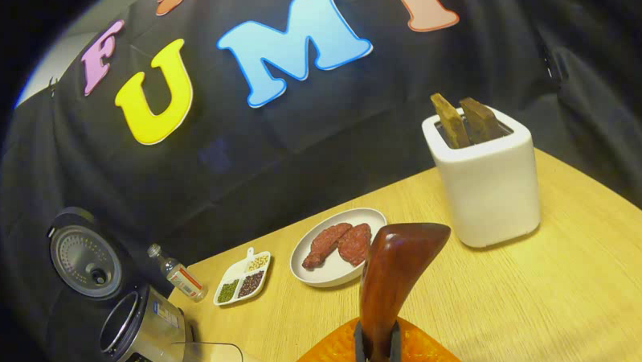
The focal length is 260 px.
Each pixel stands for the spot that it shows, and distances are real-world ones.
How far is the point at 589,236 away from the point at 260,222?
79.5cm

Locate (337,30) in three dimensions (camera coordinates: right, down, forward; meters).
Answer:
(0.016, -0.440, 0.559)

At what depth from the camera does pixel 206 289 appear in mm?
587

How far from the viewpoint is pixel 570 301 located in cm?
13.9

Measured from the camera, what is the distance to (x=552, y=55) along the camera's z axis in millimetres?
423

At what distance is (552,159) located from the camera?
0.35 meters

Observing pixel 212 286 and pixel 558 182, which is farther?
pixel 212 286

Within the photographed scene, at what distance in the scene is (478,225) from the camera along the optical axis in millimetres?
263

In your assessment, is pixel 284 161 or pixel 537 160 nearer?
pixel 537 160

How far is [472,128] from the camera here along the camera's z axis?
0.27 metres

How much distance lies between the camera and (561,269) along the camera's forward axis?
17.8 cm

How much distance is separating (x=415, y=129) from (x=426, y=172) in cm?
14.0

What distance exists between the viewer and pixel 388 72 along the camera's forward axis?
0.59m

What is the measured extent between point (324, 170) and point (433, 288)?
48.1cm

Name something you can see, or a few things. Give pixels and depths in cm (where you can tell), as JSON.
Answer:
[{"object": "spoon", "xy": [390, 278], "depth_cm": 8.9}, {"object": "white toaster", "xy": [489, 166], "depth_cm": 21.8}, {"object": "little bottle", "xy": [181, 280], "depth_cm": 53.8}, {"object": "cooker", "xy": [139, 335]}, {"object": "plate", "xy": [334, 262], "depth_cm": 43.8}, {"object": "worktop", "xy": [586, 302], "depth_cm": 12.2}]

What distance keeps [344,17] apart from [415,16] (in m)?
0.18

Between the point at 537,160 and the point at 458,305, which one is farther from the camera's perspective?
the point at 537,160

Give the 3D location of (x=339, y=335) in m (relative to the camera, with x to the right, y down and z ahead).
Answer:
(0.005, 0.086, 0.106)
